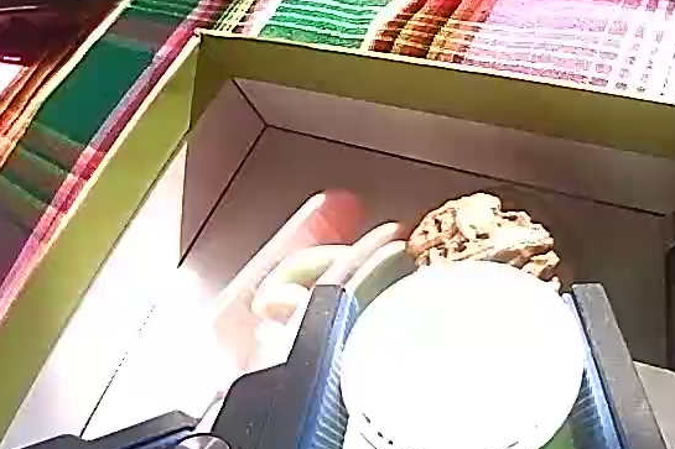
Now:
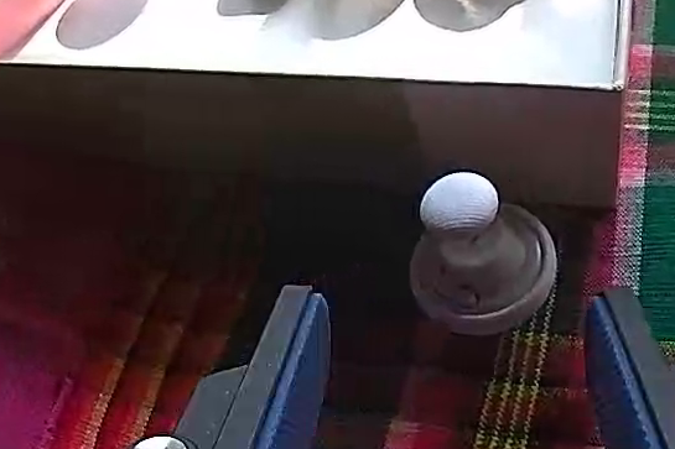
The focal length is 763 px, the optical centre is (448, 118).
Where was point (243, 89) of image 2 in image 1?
out of view
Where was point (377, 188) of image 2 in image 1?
out of view
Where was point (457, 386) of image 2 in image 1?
out of view
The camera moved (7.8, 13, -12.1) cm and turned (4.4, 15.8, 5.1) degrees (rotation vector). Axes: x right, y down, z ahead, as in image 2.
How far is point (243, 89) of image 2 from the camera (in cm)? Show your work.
Match in image 1: out of view, so can't triangulate
Depth by eye ≈ 14.1 cm
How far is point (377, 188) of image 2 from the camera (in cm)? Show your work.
Match in image 1: out of view, so can't triangulate
Depth by eye ≈ 15.7 cm
